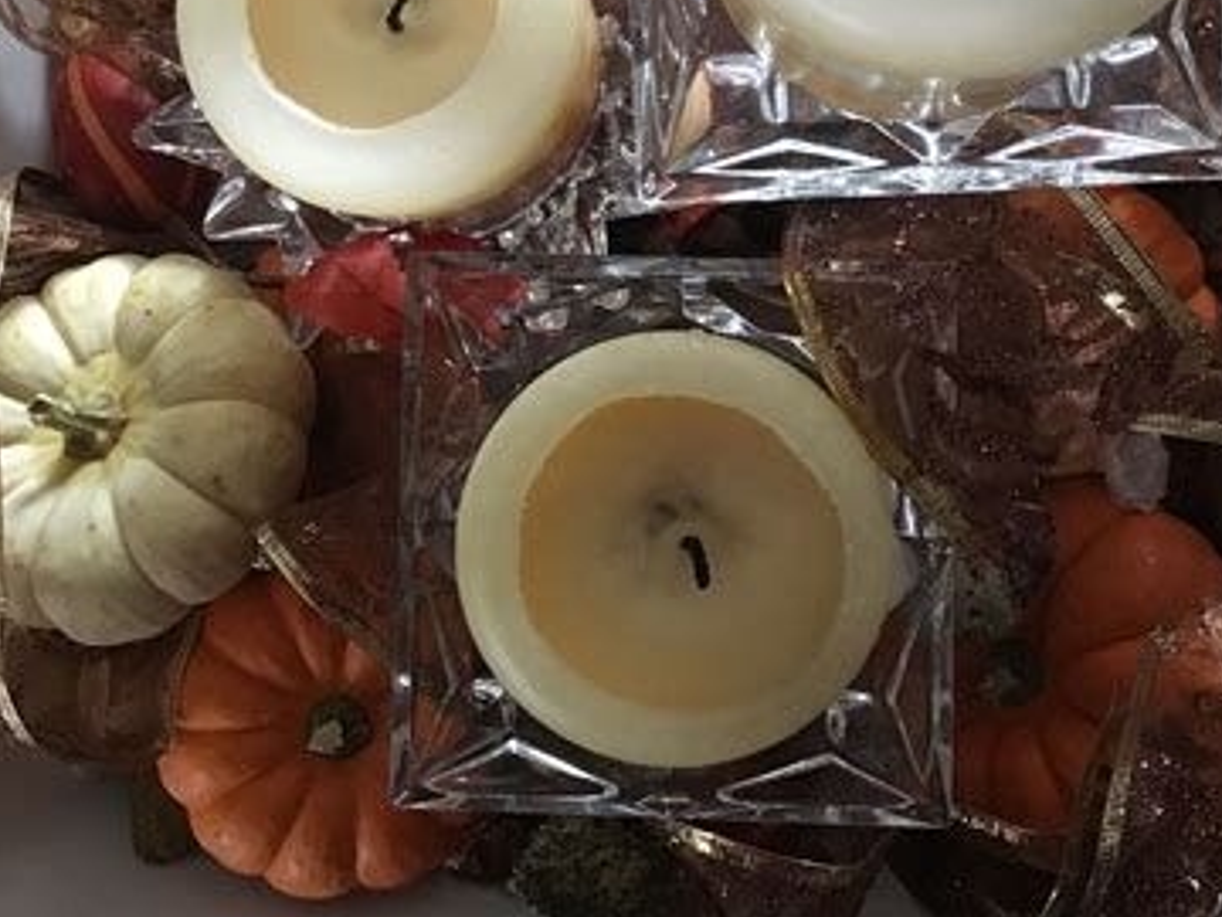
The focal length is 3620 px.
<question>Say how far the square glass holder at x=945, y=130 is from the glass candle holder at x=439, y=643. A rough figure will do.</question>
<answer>14 centimetres</answer>
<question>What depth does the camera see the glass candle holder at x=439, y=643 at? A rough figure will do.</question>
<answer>67 centimetres</answer>
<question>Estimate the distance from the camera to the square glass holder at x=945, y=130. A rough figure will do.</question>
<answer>62 centimetres</answer>
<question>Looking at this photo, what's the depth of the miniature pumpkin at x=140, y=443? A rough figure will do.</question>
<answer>68 centimetres</answer>
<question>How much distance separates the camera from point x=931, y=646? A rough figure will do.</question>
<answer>65 centimetres</answer>
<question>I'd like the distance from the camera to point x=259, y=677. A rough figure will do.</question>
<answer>71 centimetres</answer>
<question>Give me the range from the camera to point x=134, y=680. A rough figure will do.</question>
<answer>71 centimetres</answer>
